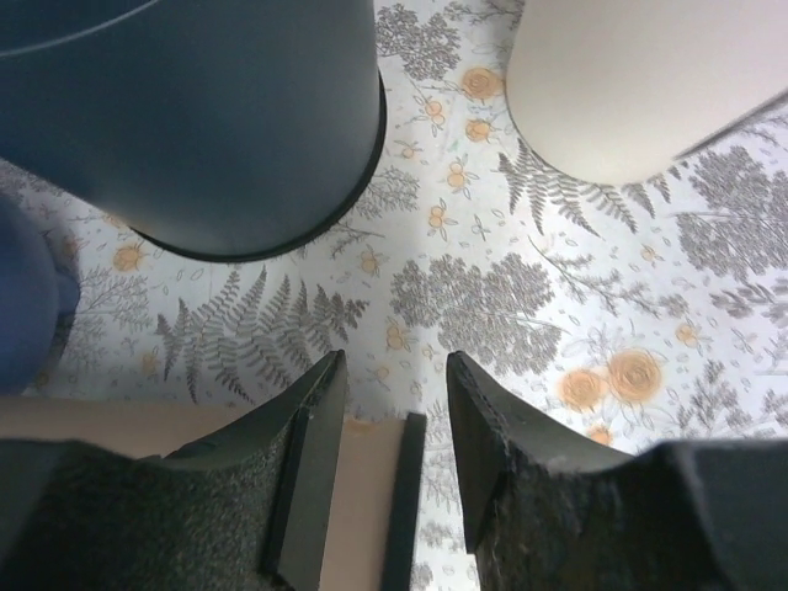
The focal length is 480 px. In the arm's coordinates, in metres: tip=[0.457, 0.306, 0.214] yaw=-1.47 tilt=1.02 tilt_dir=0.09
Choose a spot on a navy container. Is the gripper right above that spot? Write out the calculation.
Navy container: at (219, 123)
Spot straight below the gripper: (396, 367)
Gap right in the picture ≈ -0.069 m
Gap up in the picture ≈ 0.093 m
Picture right, in the arm's axes = (cos(yaw), sin(yaw)) = (cos(-1.47), sin(-1.47)) = (0.101, -0.995)
Picture up, in the arm's axes = (-sin(yaw), cos(yaw)) = (0.995, 0.101)
Move = gap right * picture right + gap up * picture up = -0.069 * (0.101, -0.995) + 0.093 * (0.995, 0.101) = (0.086, 0.078) m
Target = tip + move = (0.457, 0.306) + (0.086, 0.078) = (0.543, 0.384) m
Distance to move = sqrt(0.086^2 + 0.078^2) = 0.116 m
Lined up (within 0.02 m)? 0.116 >= 0.02, so no
